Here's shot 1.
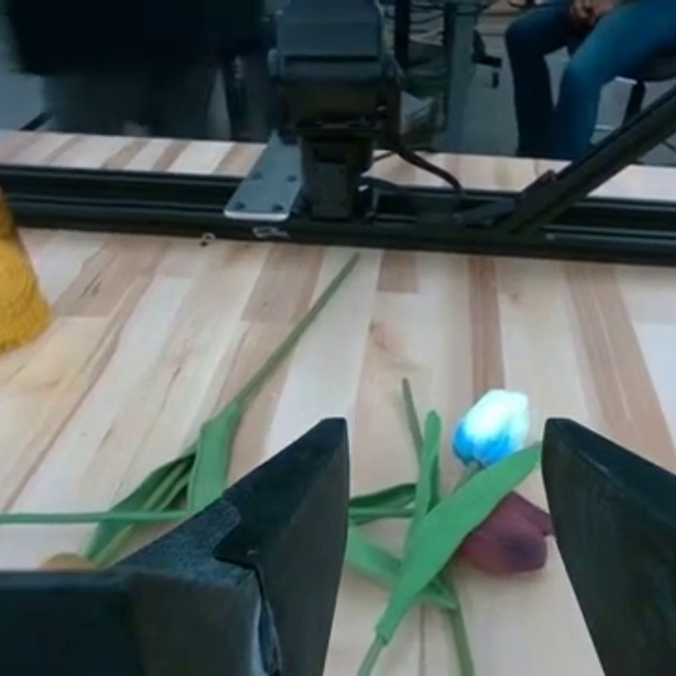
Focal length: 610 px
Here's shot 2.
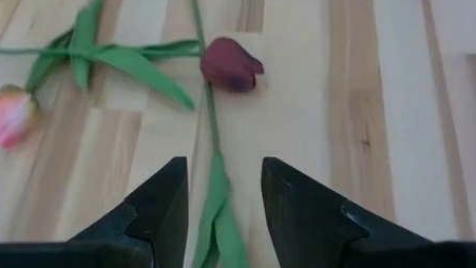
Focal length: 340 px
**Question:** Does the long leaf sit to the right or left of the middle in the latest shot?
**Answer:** left

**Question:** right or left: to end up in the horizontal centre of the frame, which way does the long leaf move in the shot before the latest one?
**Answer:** left

